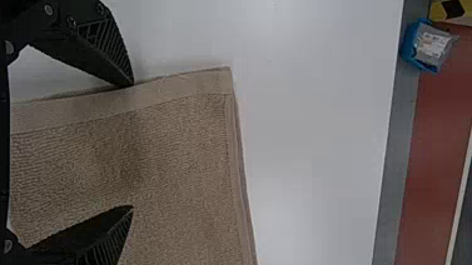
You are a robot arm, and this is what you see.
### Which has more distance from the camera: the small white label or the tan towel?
the small white label

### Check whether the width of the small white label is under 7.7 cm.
no

